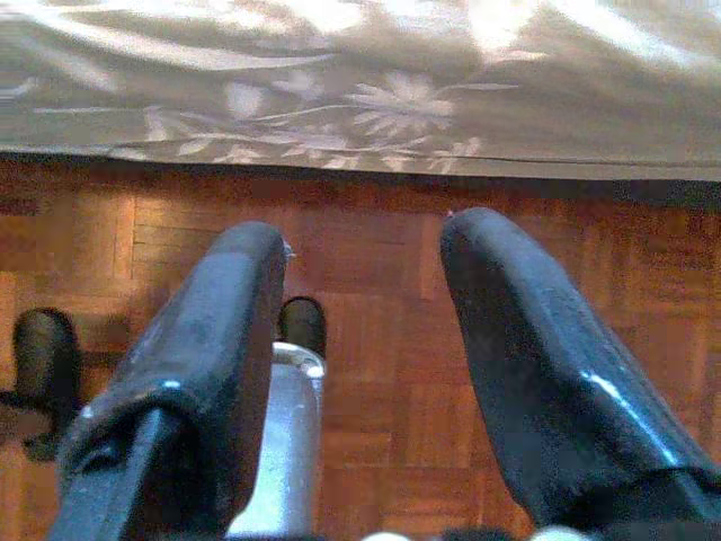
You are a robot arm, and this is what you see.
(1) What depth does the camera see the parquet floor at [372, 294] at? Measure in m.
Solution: 0.675 metres
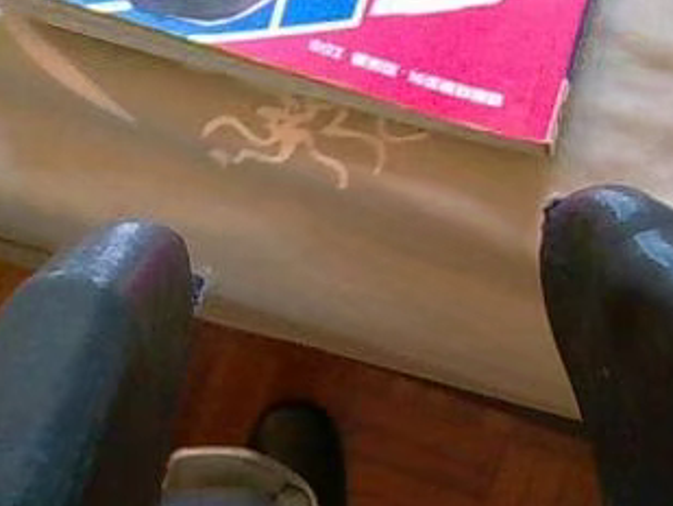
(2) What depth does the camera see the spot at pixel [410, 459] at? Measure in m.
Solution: 0.661 metres
